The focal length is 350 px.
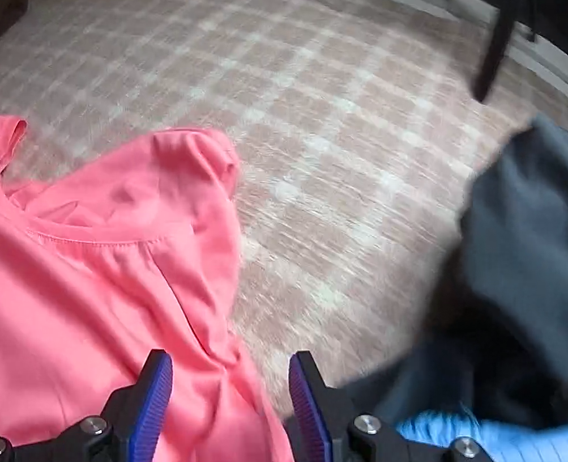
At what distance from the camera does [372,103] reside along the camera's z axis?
0.244m

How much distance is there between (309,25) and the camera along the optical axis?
289 millimetres

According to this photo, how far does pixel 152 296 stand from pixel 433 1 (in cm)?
42.8

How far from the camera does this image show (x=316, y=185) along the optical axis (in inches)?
8.33

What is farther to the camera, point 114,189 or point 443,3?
point 443,3

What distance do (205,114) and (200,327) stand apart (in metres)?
0.153

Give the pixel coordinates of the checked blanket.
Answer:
(314, 116)

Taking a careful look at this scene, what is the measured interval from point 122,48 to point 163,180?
0.619ft

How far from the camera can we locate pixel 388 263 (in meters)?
0.191

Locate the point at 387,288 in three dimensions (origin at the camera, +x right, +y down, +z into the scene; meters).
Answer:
(0.057, 0.030, 0.185)

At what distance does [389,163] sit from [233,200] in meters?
0.104

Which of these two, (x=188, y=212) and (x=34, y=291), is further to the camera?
(x=188, y=212)

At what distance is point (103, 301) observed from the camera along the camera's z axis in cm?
14.9

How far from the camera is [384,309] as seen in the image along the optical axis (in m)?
0.180

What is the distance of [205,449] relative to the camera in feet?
0.401

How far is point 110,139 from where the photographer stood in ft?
0.752

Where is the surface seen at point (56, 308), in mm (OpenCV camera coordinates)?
(-110, 36, 141)

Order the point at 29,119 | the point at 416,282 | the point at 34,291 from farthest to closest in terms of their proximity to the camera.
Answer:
1. the point at 29,119
2. the point at 416,282
3. the point at 34,291
